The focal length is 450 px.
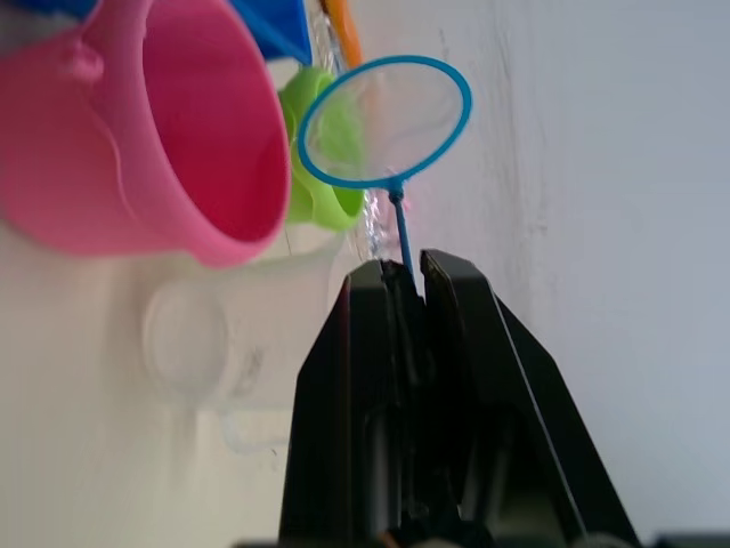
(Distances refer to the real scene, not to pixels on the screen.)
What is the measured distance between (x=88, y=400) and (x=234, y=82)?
0.496 feet

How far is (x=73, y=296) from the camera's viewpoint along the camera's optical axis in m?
0.187

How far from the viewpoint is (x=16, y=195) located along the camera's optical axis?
154 mm

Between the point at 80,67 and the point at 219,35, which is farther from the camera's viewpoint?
the point at 219,35

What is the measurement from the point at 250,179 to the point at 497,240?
542mm

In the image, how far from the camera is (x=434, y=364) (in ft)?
0.224

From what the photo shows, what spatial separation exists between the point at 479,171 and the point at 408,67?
0.508 meters

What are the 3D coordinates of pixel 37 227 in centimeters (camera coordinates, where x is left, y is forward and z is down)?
(12.2, 16.4, -1.6)

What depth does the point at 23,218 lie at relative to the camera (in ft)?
0.529

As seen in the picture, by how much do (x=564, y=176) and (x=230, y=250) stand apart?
0.605 metres

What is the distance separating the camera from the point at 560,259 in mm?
669

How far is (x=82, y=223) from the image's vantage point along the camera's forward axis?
15.9 cm

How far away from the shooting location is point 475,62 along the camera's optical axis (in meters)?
0.638

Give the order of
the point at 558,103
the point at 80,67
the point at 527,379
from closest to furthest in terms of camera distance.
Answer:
the point at 527,379 → the point at 80,67 → the point at 558,103

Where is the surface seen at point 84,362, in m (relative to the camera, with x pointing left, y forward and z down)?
(0.119, 0.188, 0.039)

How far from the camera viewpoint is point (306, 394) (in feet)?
0.208

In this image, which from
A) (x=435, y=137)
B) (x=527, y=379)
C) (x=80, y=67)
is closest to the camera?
(x=527, y=379)

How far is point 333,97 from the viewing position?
0.189m

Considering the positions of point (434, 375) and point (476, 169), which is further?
point (476, 169)

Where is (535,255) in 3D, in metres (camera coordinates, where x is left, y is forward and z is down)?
(-0.258, 0.676, -0.023)

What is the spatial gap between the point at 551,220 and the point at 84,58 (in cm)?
64.3

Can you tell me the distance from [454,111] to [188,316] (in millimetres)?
162

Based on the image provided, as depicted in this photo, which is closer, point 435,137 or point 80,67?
point 80,67
